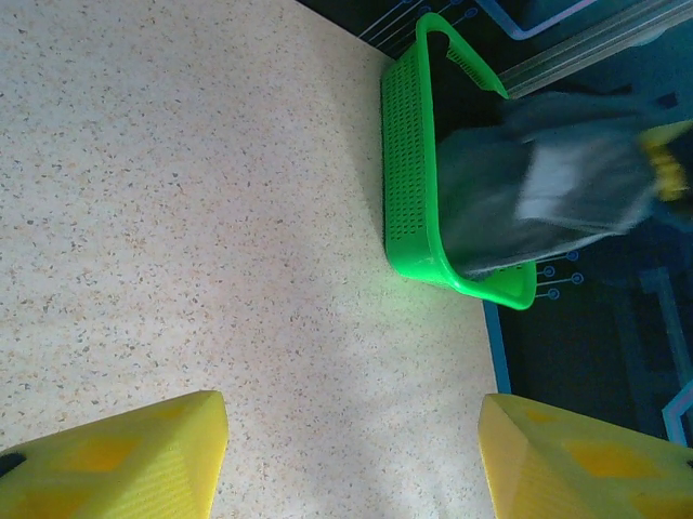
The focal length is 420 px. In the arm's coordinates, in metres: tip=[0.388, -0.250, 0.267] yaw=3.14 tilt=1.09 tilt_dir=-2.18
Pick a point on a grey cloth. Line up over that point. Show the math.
Grey cloth: pixel (554, 181)
Spot straight below the gripper: (55, 406)
Error right in the image ≈ 0.307 m
Error up in the image ≈ 0.200 m
Image right, in the arm's axes = (cos(yaw), sin(yaw)) = (cos(3.14), sin(3.14)) = (-1.000, 0.002)
Image up, in the arm's axes = (-sin(yaw), cos(yaw)) = (-0.002, -1.000)
Move = error right × image right + error up × image up = 0.307 × (-1.000, 0.002) + 0.200 × (-0.002, -1.000) = (-0.307, -0.199) m
New position = tip + move = (0.388, -0.250) + (-0.307, -0.199) = (0.081, -0.449) m
Distance to move = √((-0.307)² + (-0.199)²) = 0.366 m
Lined up to begin with (within 0.02 m)? 0.366 ≥ 0.02, so no
